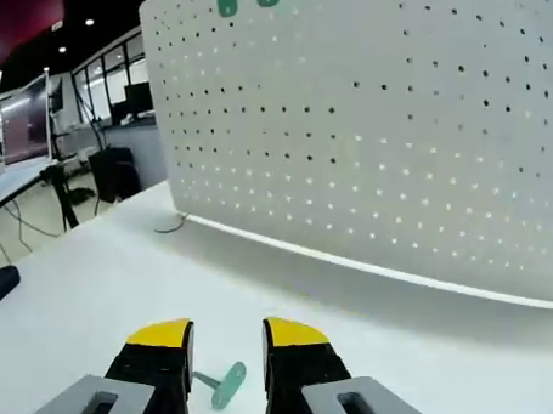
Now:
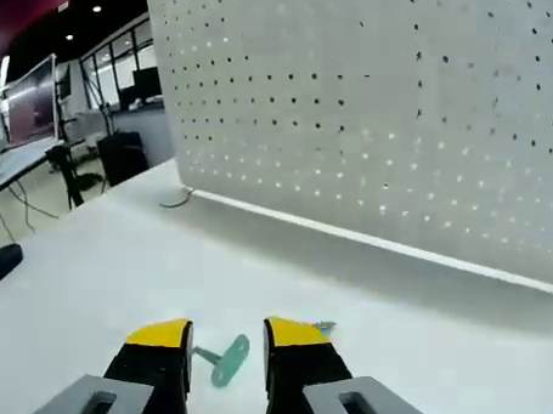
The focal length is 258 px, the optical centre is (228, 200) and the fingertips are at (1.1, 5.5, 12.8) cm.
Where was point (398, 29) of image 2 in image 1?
[390, 62]
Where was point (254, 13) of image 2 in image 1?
[247, 43]
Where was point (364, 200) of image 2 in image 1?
[354, 229]
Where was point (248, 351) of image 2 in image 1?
[245, 376]
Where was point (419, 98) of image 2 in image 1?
[409, 131]
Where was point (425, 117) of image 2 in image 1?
[415, 149]
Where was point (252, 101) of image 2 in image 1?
[244, 131]
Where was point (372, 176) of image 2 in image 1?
[362, 206]
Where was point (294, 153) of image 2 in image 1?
[286, 183]
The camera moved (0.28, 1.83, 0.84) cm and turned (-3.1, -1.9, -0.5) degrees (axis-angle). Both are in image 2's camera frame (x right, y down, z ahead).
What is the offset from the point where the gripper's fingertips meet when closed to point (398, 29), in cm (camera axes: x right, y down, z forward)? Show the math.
Match in image 1: (390, 62)
Lens distortion: too large to triangulate
Depth ≈ 14.4 cm
Right of the camera ≈ 14.3 cm
Down from the camera ≈ -14.4 cm
Offset = (right, down, depth) − fingertips = (14.3, -14.4, 14.4) − (1.1, 5.5, 12.8) = (13.2, -19.9, 1.6) cm
If I closed now, would that point be between the fingertips? no
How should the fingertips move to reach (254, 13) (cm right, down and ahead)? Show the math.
Match in image 1: (247, 43)
Lens distortion: too large to triangulate
Depth ≈ 21.9 cm
Right of the camera ≈ 2.8 cm
Down from the camera ≈ -19.8 cm
Offset = (right, down, depth) − fingertips = (2.8, -19.8, 21.9) − (1.1, 5.5, 12.8) = (1.7, -25.3, 9.1) cm
If I closed now, would that point be between the fingertips? no
